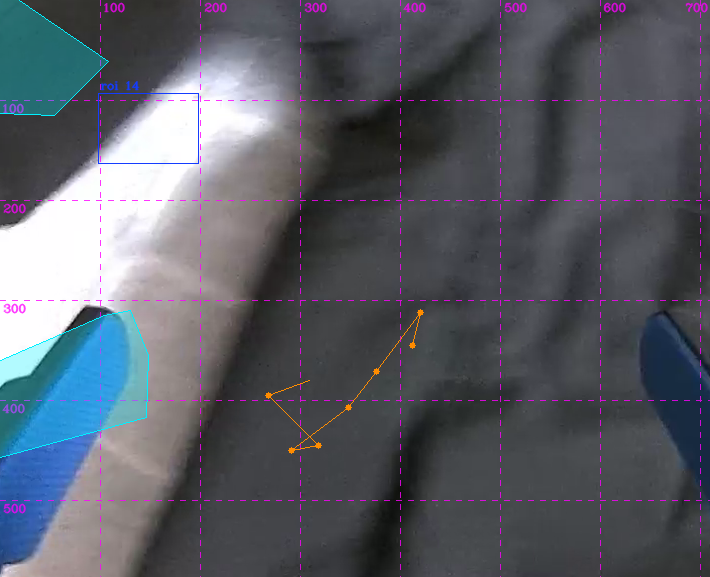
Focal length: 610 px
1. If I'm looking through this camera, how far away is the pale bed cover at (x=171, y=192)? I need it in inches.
8.6 in
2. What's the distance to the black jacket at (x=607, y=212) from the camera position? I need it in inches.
8.5 in
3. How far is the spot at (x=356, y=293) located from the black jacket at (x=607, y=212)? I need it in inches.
4.0 in
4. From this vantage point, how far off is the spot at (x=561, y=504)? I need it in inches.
6.9 in
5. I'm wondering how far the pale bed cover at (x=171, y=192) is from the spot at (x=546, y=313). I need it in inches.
5.5 in
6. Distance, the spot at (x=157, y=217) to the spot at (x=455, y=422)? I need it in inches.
4.9 in
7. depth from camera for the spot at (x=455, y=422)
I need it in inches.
7.1 in
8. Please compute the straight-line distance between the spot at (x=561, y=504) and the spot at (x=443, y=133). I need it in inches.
5.2 in
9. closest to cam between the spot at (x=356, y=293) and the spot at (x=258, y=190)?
The spot at (x=356, y=293)
